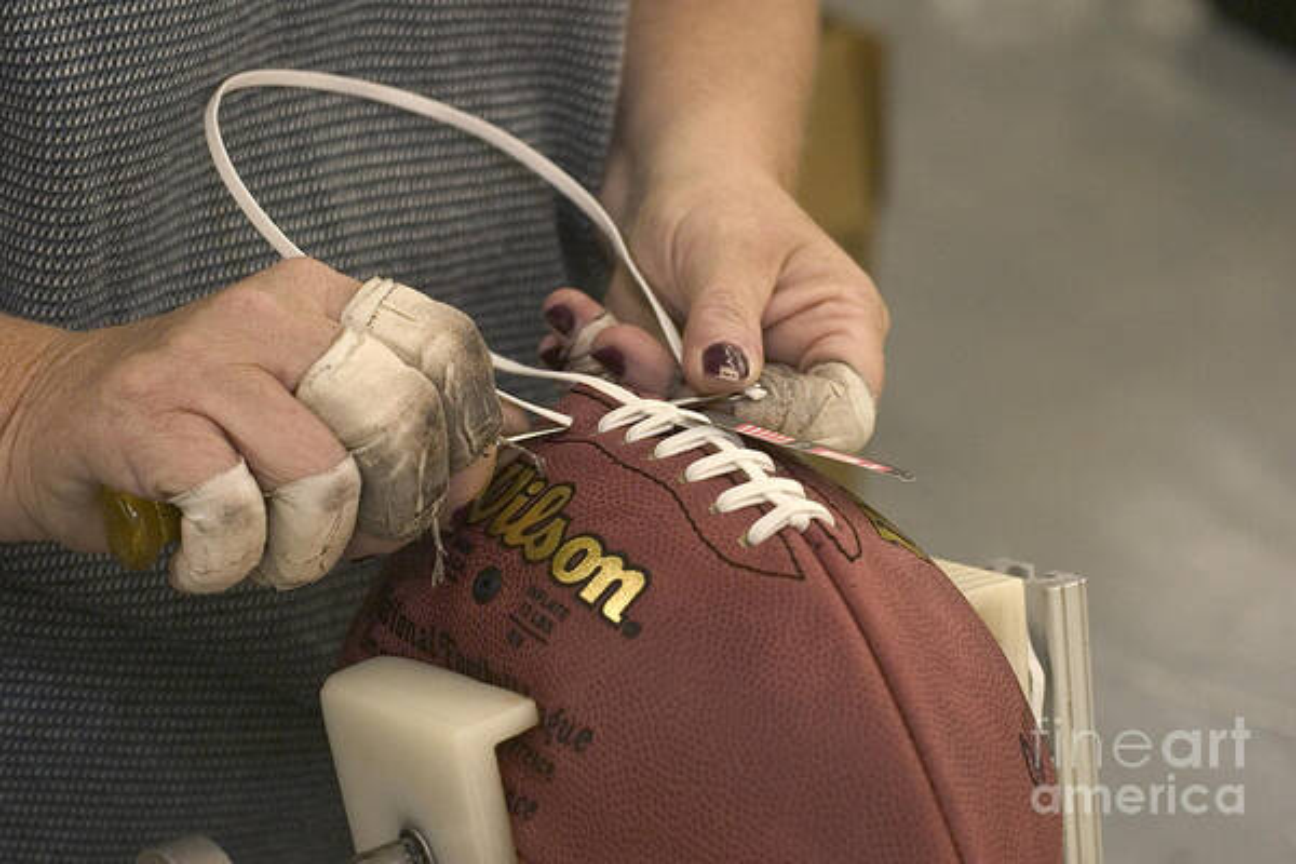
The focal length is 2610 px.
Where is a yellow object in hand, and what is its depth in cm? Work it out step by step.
Location: (137, 528)
Opposite edges: (100, 493), (160, 549)
Size in pixels = √((160 - 100)² + (549 - 493)²) = 82 px
Actual size ≈ 2.1 cm
Depth = focal length × actual size / size in pixels = 2610 × 2.1 / 82 = 66.8 cm
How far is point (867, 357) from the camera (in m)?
0.831
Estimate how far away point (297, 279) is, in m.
0.694
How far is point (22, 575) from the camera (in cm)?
80.1
